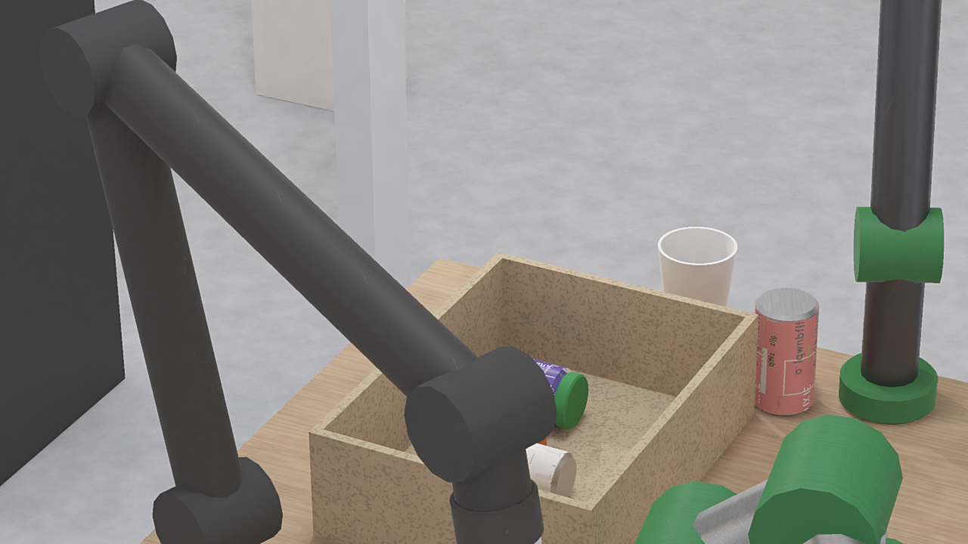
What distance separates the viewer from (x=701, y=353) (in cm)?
297.1

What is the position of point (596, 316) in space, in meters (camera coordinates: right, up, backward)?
(0.119, -0.048, -3.014)

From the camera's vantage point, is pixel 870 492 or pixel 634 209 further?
pixel 634 209

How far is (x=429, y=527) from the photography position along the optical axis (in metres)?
2.722

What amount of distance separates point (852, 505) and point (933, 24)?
0.663 m

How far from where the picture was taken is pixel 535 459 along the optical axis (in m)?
2.818

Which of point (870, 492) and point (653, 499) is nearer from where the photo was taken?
point (870, 492)

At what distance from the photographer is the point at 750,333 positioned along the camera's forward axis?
2918 mm

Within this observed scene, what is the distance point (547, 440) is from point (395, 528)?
10.14 inches

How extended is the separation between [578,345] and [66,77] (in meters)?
0.778

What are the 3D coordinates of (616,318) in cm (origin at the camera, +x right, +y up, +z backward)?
(14.0, -4.9, -300.2)

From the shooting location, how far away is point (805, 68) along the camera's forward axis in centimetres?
578.0

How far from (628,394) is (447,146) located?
2.507m

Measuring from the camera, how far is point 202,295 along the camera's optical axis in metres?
4.990

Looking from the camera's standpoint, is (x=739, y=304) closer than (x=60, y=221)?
No

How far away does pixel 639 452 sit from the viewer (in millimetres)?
2704

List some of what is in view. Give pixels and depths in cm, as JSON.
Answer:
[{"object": "can", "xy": [786, 351], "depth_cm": 293.8}]

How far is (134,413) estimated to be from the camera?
4.653 metres
